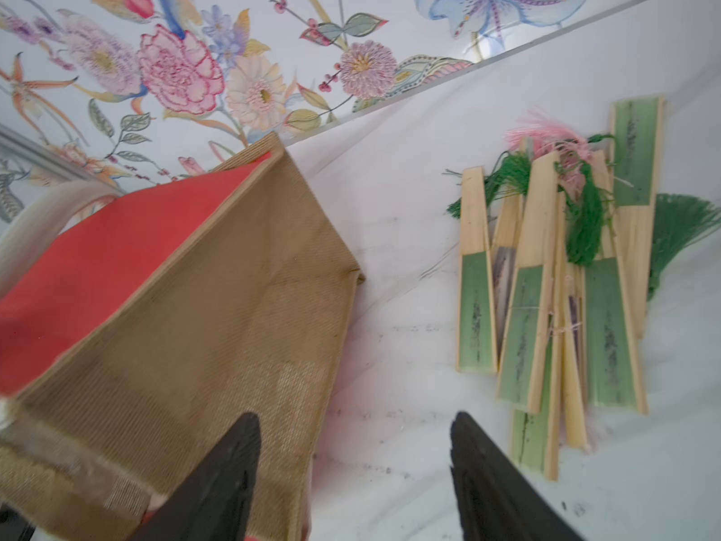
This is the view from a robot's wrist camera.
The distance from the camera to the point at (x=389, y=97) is 0.49 metres.
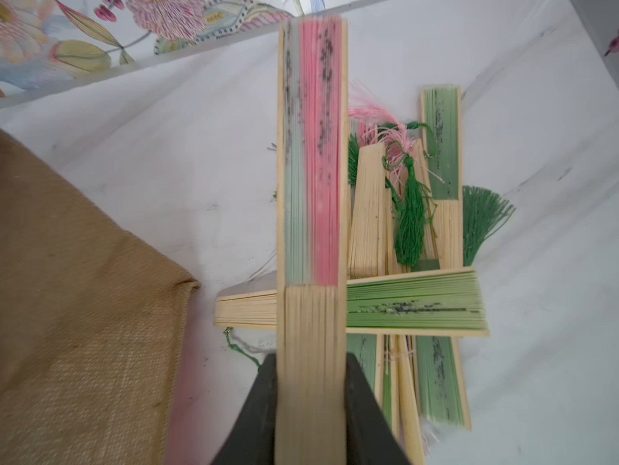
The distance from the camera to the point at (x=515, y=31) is 0.26 metres.
